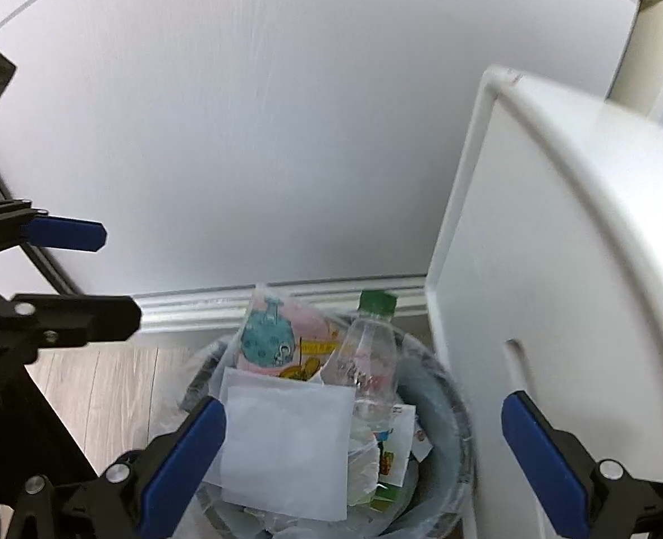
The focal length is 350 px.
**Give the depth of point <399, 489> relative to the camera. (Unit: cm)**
I'd say 26.3 centimeters.

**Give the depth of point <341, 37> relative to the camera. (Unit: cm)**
I'd say 28.7 centimeters.

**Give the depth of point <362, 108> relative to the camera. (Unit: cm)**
I'd say 35.2 centimeters.

